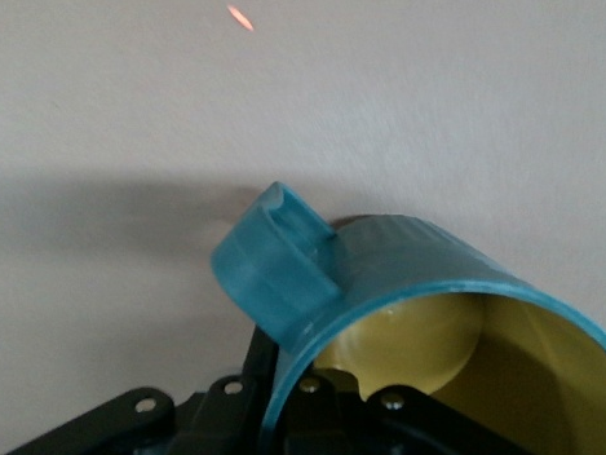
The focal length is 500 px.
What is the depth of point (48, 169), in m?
0.197
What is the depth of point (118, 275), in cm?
19.8
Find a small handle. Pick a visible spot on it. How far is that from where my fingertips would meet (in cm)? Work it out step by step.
Where the fingertips would meet: at (284, 347), depth ≈ 16.4 cm
Small handle: at (269, 260), depth ≈ 11.7 cm
Ahead = object depth − fingertip depth = 11.7 − 16.4 = -4.7 cm
Right of the fingertips ≈ 0.0 cm
Down from the fingertips ≈ -3.7 cm
Distance = √(ahead² + right² + down²) = √((-4.7)² + 0.0² + (-3.7)²) = 6.0 cm
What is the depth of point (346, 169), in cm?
20.2
